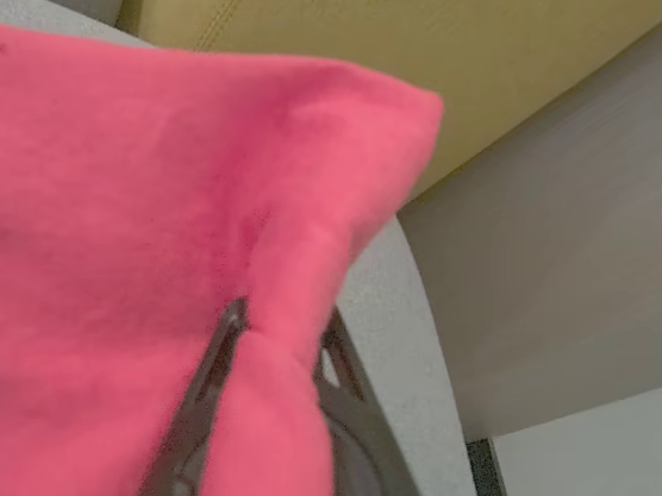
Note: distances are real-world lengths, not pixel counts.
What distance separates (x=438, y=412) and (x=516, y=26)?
0.271 meters

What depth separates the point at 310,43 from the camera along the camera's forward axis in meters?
0.398

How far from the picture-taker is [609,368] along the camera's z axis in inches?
20.96

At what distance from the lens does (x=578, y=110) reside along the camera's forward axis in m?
0.489

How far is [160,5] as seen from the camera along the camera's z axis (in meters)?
0.425

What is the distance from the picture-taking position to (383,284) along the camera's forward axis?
1.040ft

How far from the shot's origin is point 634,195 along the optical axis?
45.3 centimetres

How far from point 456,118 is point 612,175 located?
0.124 metres

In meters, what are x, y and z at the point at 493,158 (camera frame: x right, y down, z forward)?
(0.143, -0.079, 0.542)

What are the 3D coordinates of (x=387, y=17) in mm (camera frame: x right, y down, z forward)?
(36, -149, 388)

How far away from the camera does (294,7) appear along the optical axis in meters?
0.378

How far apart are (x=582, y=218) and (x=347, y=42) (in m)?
0.230

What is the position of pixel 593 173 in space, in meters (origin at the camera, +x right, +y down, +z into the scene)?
(0.200, -0.057, 0.473)

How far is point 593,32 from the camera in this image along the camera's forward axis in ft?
1.438

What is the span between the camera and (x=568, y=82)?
482 millimetres

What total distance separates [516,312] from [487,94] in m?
0.182
